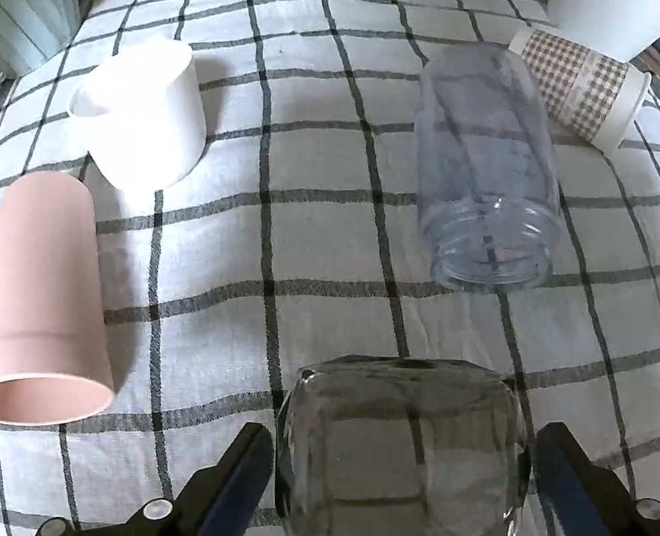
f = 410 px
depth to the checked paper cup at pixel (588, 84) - 0.20 meters
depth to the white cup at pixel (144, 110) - 0.16 meters
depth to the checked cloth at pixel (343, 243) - 0.21 meters
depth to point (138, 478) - 0.16 meters
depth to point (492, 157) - 0.16 meters
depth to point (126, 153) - 0.18 meters
